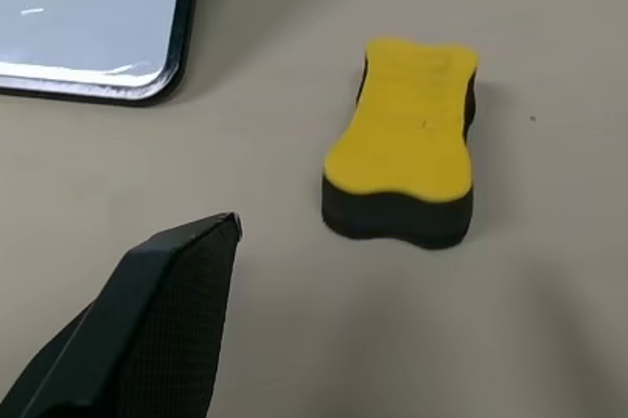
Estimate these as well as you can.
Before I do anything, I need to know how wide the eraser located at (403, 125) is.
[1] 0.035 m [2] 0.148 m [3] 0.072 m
1
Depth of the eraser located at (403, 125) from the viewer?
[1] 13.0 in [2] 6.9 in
2
